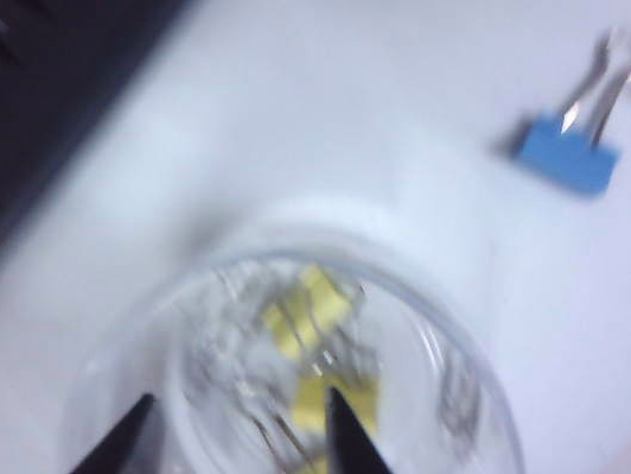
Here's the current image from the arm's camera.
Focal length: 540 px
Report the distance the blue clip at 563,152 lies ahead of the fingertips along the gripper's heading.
~0.078 metres.
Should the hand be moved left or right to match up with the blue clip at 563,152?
Right.
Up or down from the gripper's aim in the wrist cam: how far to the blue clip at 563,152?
Up: 0.013 metres.
